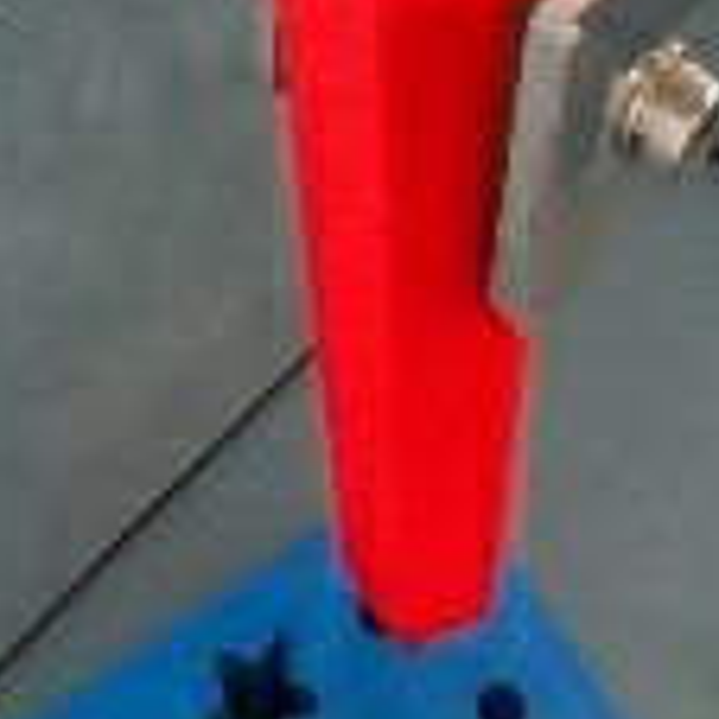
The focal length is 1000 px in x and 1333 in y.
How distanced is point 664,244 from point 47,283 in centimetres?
35.9

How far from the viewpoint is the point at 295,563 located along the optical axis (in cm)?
43.1

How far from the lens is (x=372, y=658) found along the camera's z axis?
0.405 m

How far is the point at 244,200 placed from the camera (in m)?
0.540

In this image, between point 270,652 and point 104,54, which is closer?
point 270,652

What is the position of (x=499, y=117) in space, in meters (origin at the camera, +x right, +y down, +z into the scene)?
(0.018, -0.023, 0.127)

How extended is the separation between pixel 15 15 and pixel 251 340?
0.170m

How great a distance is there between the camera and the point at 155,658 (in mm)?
408

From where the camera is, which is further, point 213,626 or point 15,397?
point 15,397

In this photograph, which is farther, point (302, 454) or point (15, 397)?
point (302, 454)

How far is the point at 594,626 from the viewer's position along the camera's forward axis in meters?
0.467

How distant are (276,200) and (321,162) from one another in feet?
1.346

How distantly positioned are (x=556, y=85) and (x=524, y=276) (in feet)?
0.084

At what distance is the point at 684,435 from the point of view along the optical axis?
52.5cm

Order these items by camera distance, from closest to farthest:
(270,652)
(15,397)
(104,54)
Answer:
(270,652) → (15,397) → (104,54)

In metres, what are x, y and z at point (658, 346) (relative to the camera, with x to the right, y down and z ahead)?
(0.168, -0.005, 0.561)

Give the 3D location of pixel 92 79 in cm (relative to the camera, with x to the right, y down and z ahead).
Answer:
(-13.4, -10.5, 49.7)

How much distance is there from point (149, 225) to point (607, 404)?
0.830 ft

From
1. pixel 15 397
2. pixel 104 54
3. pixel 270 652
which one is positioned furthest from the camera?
pixel 104 54

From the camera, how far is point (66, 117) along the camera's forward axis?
19.28 inches

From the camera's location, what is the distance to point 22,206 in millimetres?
476

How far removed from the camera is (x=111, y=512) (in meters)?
0.492

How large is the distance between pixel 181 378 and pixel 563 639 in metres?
0.221
